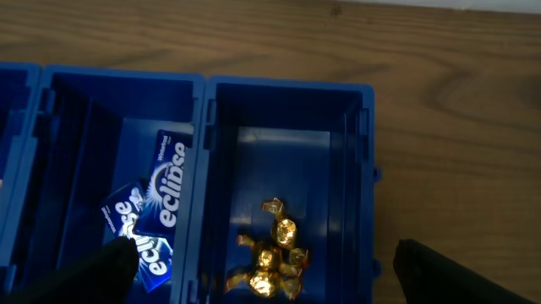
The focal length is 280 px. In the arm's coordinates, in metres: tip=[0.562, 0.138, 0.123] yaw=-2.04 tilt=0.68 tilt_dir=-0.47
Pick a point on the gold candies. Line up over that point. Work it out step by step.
Gold candies: at (270, 252)
Spot straight below the gripper: (269, 222)
Error right in the picture: about 0.002 m
Error up in the picture: about -0.021 m
Picture right, in the arm's axes = (cos(yaw), sin(yaw)) = (cos(-2.04), sin(-2.04)) = (-0.452, -0.892)
Picture up, in the arm's axes = (-sin(yaw), cos(yaw)) = (0.892, -0.452)
Move = error right * picture right + error up * picture up = 0.002 * (-0.452, -0.892) + (-0.021) * (0.892, -0.452) = (-0.020, 0.008) m
New position = tip + move = (0.562, 0.138) + (-0.020, 0.008) = (0.542, 0.146) m
Length of the move = sqrt((-0.020)^2 + 0.008^2) = 0.022 m
Lined up before the move (within 0.02 m)? 0.022 >= 0.02, so no
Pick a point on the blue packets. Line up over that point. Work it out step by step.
Blue packets: at (152, 210)
Spot straight below the gripper: (269, 222)
Error right in the picture: about -0.079 m
Error up in the picture: about 0.007 m
Picture right, in the arm's axes = (cos(yaw), sin(yaw)) = (cos(-2.04), sin(-2.04)) = (-0.452, -0.892)
Picture up, in the arm's axes = (-sin(yaw), cos(yaw)) = (0.892, -0.452)
Move = error right * picture right + error up * picture up = -0.079 * (-0.452, -0.892) + 0.007 * (0.892, -0.452) = (0.042, 0.067) m
New position = tip + move = (0.562, 0.138) + (0.042, 0.067) = (0.604, 0.205) m
Length of the move = sqrt(0.042^2 + 0.067^2) = 0.079 m
Lined up before the move (within 0.02 m)? 0.079 >= 0.02, so no
